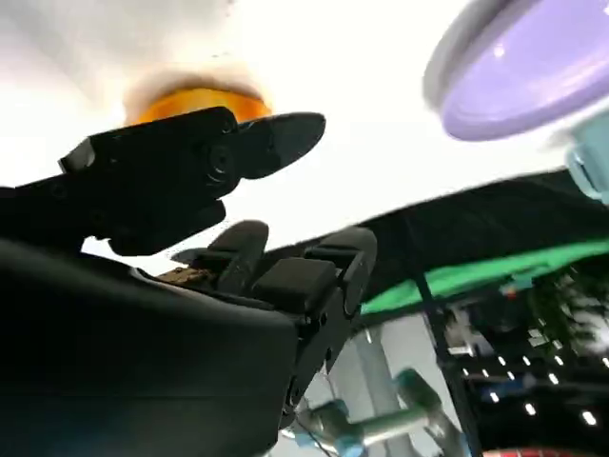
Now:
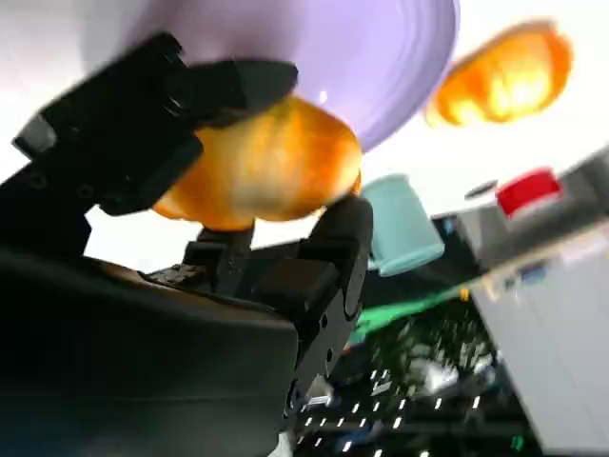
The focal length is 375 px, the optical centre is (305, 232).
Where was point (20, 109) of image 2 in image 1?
[375, 98]
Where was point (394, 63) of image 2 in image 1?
out of view
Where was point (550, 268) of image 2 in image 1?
out of view
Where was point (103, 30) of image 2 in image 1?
[452, 35]
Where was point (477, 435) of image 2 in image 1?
out of view
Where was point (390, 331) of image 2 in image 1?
[546, 282]
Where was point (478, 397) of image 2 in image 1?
out of view
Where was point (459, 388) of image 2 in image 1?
out of view
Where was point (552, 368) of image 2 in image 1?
out of view
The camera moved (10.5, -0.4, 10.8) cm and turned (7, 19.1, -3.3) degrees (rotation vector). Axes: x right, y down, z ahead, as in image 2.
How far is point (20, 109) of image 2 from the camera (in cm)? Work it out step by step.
In image 1: (375, 98)
Lens distortion: small
Without the rotation = (375, 98) rotated by (-7, -19.1, 3.3) degrees = (254, 149)
Disparity in x = 254 - 20 = 234 px
Pixels from centre = 254 - 305 = -51 px
Depth = (focal length · move right - pixels from centre · move ahead) / disparity = (375 · 10.5 - (-51) · 10.8) / 234 = (3937.5 - (-550.8)) / 234 = 4488.3 / 234 = 19.2 cm
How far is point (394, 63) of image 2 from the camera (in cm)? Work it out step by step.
In image 1: out of view, so can't triangulate
Estimated depth ≈ 23.6 cm
